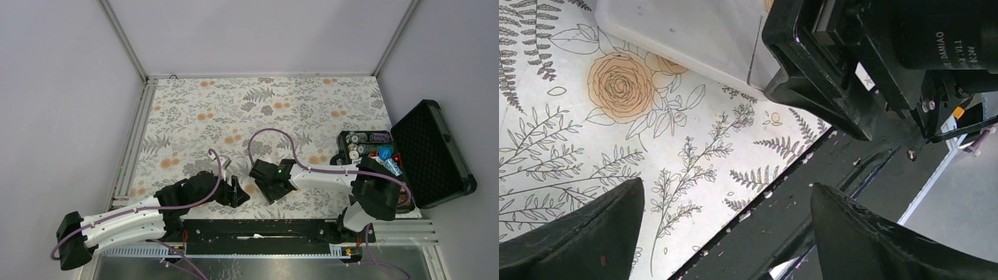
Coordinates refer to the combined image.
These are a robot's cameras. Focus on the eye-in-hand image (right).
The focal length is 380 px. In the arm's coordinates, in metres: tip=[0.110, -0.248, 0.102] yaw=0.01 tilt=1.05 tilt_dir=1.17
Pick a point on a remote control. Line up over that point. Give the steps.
Remote control: pixel (685, 19)
Spot straight below the gripper: (641, 183)
Gap right in the picture ≈ 0.018 m
Gap up in the picture ≈ 0.098 m
Picture right, in the arm's axes = (cos(yaw), sin(yaw)) = (cos(0.01), sin(0.01)) = (1.000, 0.010)
Picture up, in the arm's axes = (-sin(yaw), cos(yaw)) = (-0.010, 1.000)
Move = gap right × picture right + gap up × picture up = 0.018 × (1.000, 0.010) + 0.098 × (-0.010, 1.000) = (0.017, 0.098) m
Goal = tip + move = (0.110, -0.248) + (0.017, 0.098) = (0.127, -0.150) m
Distance to move = √(0.017² + 0.098²) = 0.099 m
Lined up already (within 0.02 m)? 0.099 ≥ 0.02, so no
